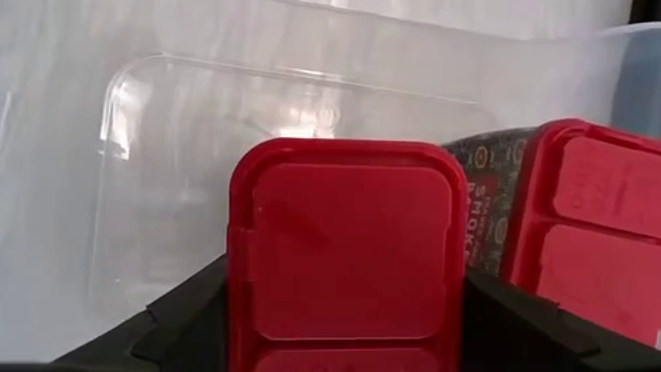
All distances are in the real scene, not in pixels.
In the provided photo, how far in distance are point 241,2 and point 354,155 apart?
0.448ft

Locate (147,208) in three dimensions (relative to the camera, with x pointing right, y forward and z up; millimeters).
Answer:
(-77, 176, -10)

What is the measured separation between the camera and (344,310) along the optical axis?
8.3 cm

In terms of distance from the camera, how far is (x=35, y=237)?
0.544 ft

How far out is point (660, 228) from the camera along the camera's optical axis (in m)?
0.124

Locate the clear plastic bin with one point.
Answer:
[171, 156]

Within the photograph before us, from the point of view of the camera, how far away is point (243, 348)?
81 mm

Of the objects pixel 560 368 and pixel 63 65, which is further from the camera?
pixel 63 65

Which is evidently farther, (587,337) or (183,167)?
(183,167)

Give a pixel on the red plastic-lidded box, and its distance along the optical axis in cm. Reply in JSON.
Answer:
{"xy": [347, 277], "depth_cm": 8.3}

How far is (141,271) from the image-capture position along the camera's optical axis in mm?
175

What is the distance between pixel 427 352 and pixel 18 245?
6.52 inches

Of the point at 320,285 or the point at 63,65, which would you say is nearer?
the point at 320,285

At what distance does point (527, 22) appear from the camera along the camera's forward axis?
220 millimetres

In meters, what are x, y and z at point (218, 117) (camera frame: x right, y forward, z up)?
(-0.049, 0.184, 0.029)

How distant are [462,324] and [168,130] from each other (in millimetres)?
140

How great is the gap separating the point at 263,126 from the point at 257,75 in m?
0.023

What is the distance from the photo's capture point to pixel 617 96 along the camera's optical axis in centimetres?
22.7

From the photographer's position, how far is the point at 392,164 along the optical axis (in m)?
0.084
